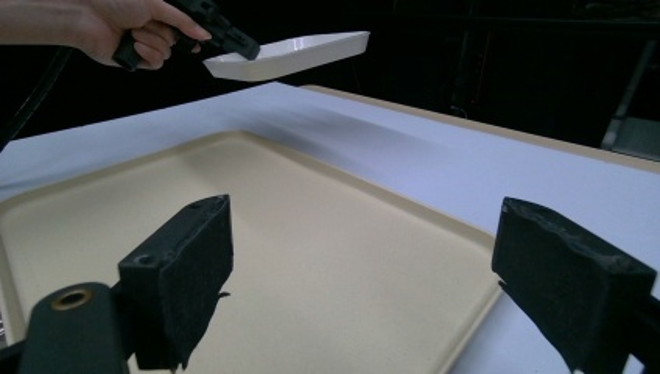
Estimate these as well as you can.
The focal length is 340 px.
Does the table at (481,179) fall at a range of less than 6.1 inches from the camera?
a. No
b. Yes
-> a. No
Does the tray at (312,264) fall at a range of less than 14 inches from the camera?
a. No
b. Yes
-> b. Yes
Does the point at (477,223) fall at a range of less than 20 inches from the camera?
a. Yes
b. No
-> a. Yes
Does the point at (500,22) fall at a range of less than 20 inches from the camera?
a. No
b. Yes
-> a. No
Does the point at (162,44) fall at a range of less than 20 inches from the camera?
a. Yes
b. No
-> a. Yes
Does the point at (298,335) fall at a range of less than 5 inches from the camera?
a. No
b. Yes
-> a. No
